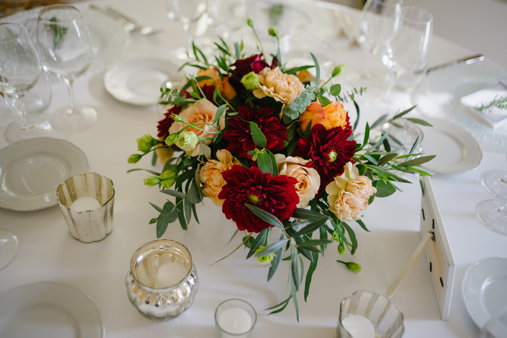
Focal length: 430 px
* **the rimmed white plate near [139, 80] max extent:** 0.14 meters
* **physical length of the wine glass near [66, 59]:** 0.20 meters
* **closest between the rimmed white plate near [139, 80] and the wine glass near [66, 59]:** the wine glass
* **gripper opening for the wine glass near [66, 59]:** 0.08 meters
